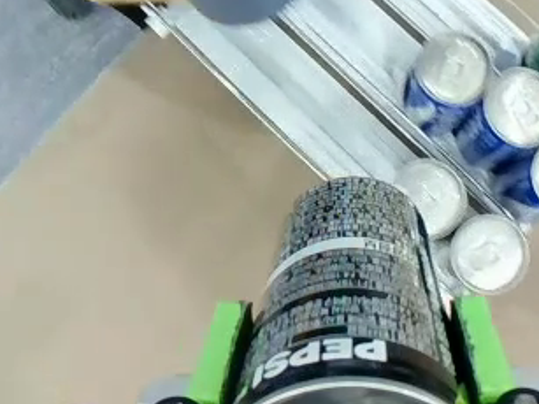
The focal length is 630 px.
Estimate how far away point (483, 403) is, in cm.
11.0
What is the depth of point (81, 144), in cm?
55.4
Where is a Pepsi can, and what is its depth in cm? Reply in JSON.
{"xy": [446, 79], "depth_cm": 41.4}
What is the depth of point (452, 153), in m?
0.538
